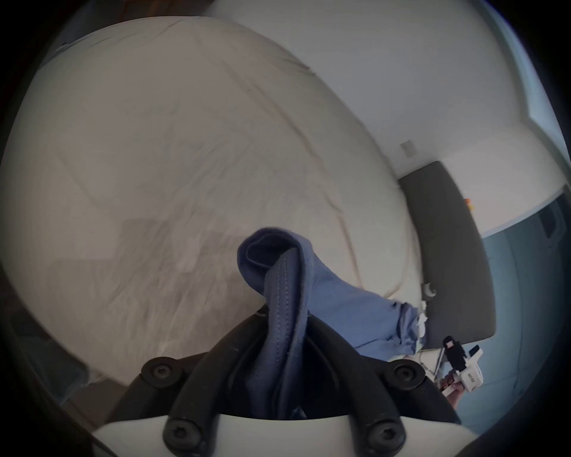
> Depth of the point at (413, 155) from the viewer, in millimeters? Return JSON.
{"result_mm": 1157}
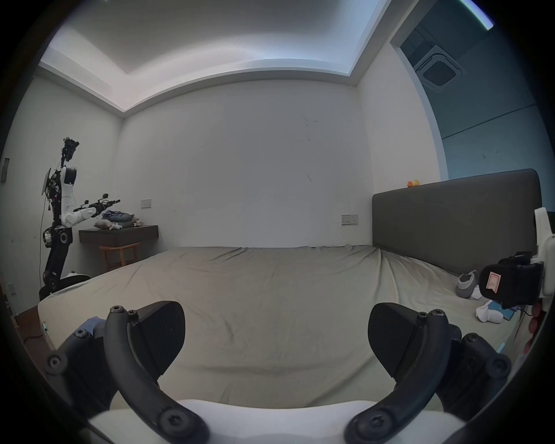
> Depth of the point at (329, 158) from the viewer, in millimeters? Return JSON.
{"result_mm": 1453}
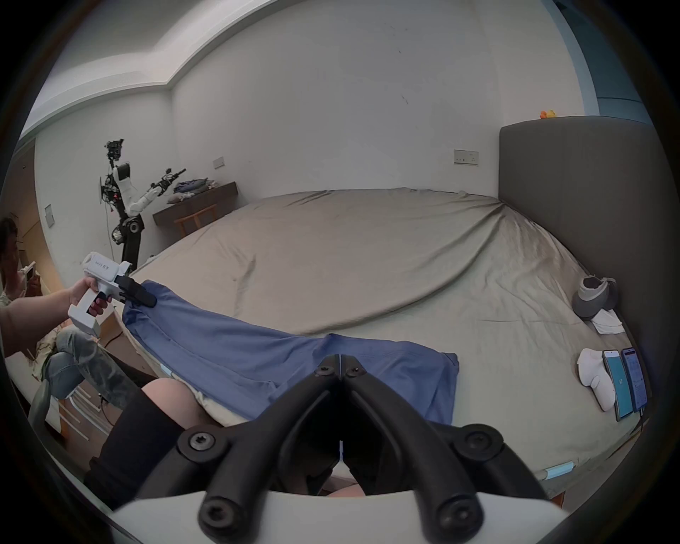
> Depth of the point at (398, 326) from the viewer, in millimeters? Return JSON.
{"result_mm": 322}
